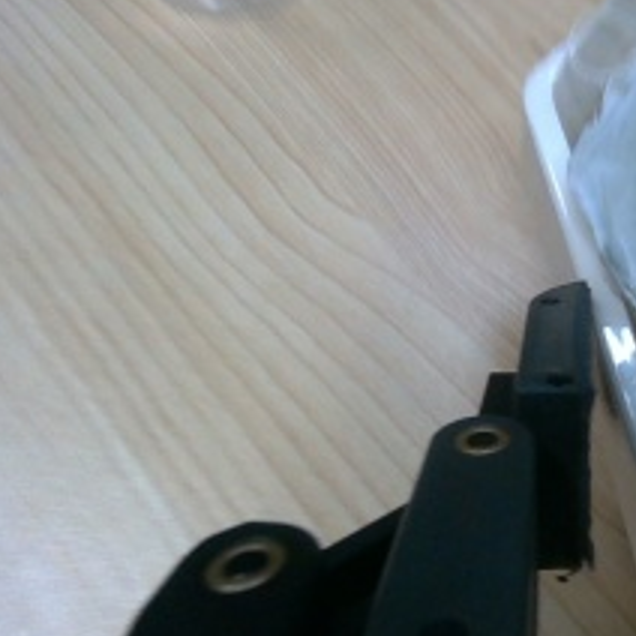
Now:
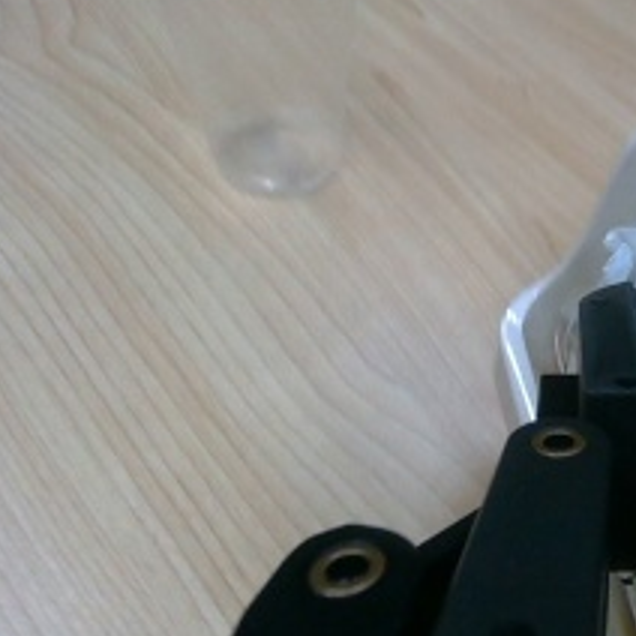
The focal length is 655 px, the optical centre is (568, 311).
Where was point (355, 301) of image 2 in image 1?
[311, 127]
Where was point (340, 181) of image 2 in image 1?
out of view
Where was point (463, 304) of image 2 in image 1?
[441, 129]
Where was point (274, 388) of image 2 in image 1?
[212, 220]
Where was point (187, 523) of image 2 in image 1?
[104, 366]
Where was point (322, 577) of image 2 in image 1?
on the gripper
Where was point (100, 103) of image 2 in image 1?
out of view
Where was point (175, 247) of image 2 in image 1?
[98, 70]
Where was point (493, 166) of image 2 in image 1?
out of view
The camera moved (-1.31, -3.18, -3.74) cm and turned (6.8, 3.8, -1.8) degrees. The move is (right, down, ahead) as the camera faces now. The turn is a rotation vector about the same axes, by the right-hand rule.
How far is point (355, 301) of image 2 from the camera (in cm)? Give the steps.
Match in image 1: (311, 127)
Lens distortion: small
With the camera's turn undone = (311, 127) rotated by (-6.8, -3.8, 1.8) degrees = (272, 196)
Disparity in y = 196 − 301 = -105 px
Pixels from centre = 196 − 311 = -115 px
Depth = (focal length × move down − pixels from centre × move ahead) / disparity = (655 × (-3.18) − (-115) × (-3.74)) / (-105) = (-2082.9 − 430.1) / (-105) = -2513 / (-105) = 23.9 cm
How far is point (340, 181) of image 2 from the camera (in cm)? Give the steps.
Match in image 1: out of view, so can't triangulate
Depth by eye ≈ 27.0 cm
